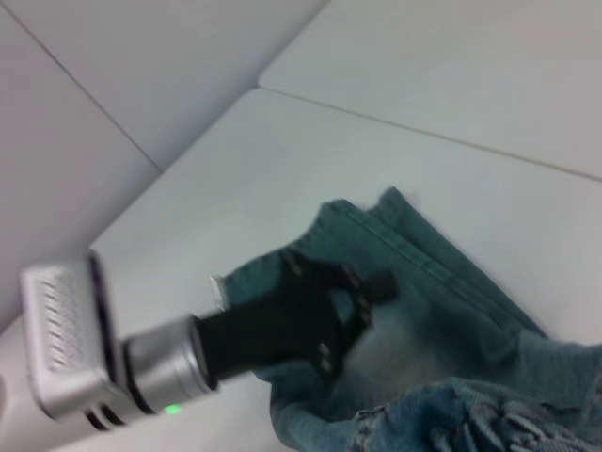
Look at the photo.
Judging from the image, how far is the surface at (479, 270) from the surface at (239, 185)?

The vector from the surface at (479, 270) to the surface at (239, 185) has a length of 36.5 cm.

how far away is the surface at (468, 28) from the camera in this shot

The surface at (468, 28) lies at roughly 70.1 cm from the camera.

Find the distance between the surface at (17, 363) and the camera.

The z-distance from the camera to the surface at (17, 363) is 73.0 cm.

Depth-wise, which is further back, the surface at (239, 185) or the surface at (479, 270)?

In terms of distance to the camera, between the surface at (239, 185) and the surface at (479, 270) the larger belongs to the surface at (239, 185).

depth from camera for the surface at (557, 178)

Measured from the camera, the surface at (557, 178) is 49.6 cm away.

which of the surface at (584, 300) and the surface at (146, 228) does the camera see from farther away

Between the surface at (584, 300) and the surface at (146, 228), the more distant from the lens is the surface at (146, 228).

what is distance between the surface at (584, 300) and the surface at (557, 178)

Measured point to point, the surface at (584, 300) and the surface at (557, 178) are 12.5 cm apart.

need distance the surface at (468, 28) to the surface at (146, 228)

Taking depth into account, the surface at (468, 28) and the surface at (146, 228) are 49.1 cm apart.

